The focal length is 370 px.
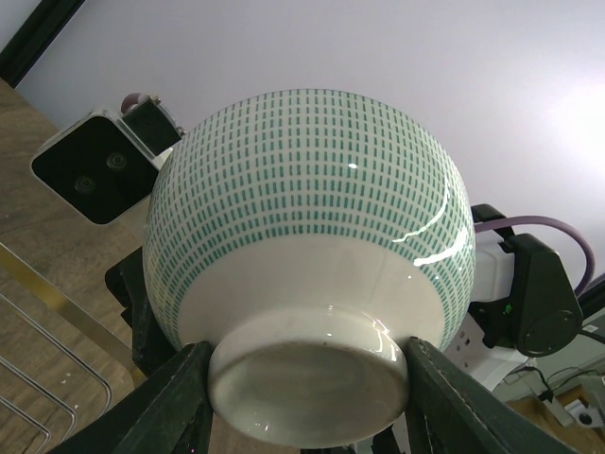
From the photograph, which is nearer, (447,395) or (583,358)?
(447,395)

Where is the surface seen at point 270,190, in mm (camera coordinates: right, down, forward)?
(-8, -9, 82)

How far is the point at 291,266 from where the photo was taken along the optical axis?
81 millimetres

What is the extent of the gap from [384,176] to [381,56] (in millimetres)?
592

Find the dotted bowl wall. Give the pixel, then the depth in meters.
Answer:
(313, 207), 0.081 meters

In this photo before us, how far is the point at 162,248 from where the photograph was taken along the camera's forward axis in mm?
95

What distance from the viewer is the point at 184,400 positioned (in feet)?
0.207

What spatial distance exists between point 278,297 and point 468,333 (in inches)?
13.69

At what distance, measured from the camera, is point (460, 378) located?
69 mm

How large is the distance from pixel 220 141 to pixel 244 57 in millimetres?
580

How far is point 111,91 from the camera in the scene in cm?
61.6

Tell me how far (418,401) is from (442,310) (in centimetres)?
3.9

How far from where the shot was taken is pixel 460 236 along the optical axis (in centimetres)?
9.9

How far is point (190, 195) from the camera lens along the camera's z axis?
0.296 feet

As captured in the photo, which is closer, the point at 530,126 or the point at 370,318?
the point at 370,318

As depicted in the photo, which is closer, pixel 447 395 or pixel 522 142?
pixel 447 395

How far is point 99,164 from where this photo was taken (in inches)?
6.52

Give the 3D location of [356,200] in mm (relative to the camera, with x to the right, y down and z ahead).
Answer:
(11, -6, 82)
